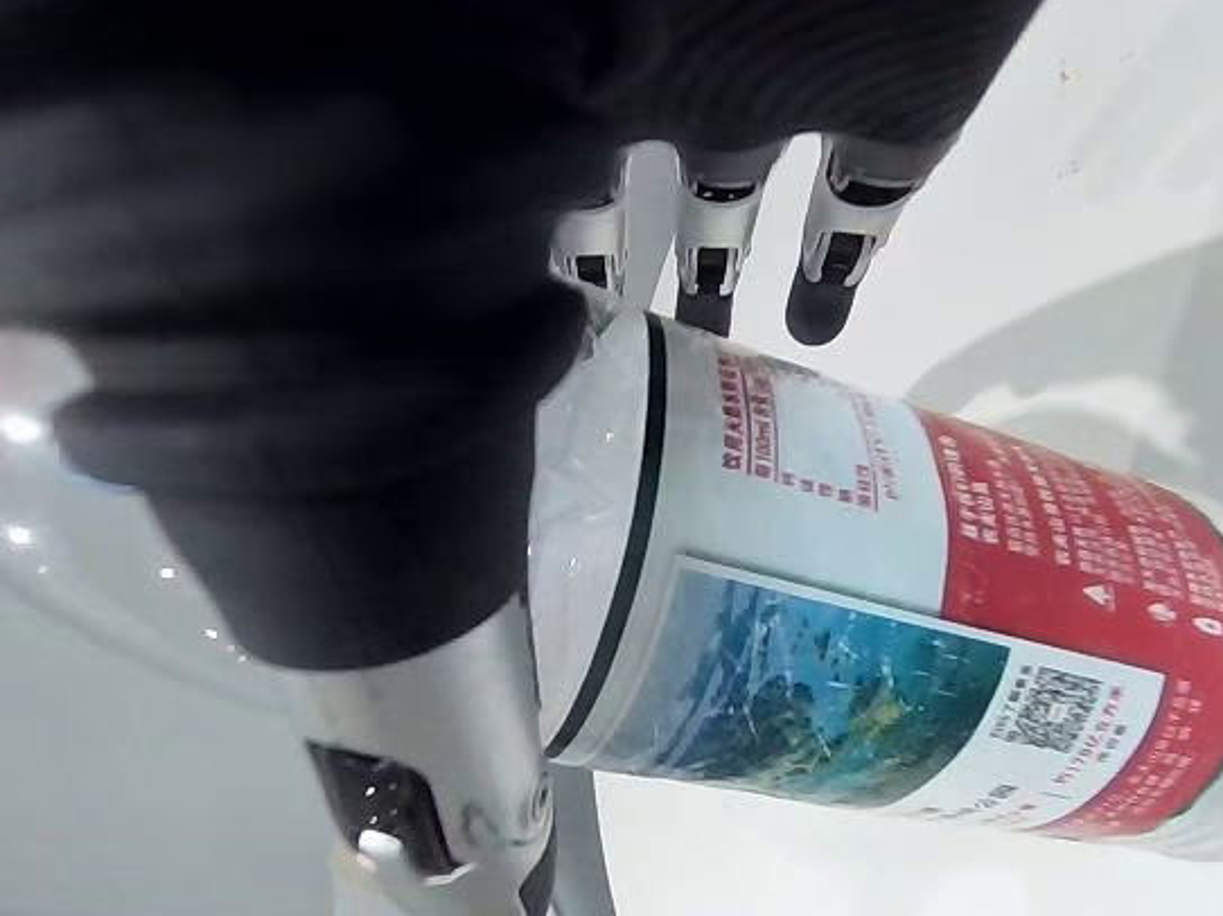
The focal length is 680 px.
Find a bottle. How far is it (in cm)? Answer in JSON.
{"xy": [811, 589], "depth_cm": 9.1}
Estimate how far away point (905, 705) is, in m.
0.10
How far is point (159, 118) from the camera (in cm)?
4.0
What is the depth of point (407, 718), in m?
0.07
